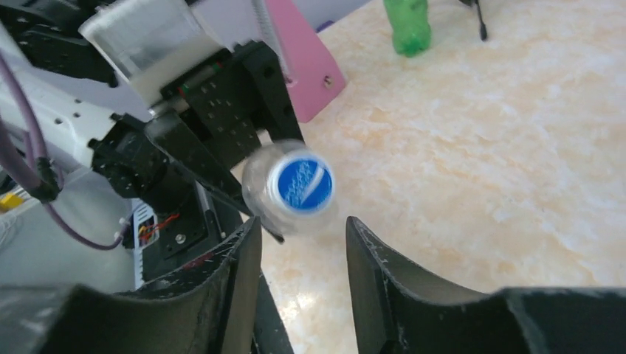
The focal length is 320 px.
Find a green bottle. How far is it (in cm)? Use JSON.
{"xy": [411, 29], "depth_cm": 48.7}
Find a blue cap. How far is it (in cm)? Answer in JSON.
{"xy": [300, 181], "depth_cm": 14.1}
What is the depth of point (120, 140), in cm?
39.1
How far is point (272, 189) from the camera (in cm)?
14.1
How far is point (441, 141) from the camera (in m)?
0.398
